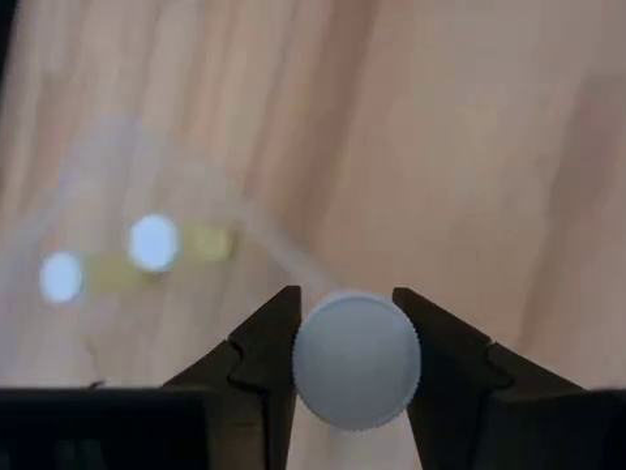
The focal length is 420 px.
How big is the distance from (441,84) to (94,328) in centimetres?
26.0

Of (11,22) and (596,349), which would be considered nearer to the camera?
(596,349)

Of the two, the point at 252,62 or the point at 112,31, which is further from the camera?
the point at 112,31

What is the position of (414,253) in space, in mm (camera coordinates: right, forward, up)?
(53, 221, -10)

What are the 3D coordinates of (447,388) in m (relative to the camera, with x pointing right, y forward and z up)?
(0.023, 0.070, -0.026)

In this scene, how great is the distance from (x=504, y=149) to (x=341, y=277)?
105 millimetres

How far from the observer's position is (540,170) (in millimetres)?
205

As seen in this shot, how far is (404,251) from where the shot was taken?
22.2 cm

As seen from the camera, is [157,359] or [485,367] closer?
[485,367]

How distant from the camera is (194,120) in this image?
0.256m

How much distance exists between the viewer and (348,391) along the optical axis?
73 millimetres

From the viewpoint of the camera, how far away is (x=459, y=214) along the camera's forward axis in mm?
215

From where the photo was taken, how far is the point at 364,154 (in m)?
0.228

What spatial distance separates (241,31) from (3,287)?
244 millimetres

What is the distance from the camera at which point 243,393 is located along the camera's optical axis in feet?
0.188

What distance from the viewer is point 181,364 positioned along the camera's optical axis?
0.851 ft

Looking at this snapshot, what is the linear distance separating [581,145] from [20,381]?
379 millimetres
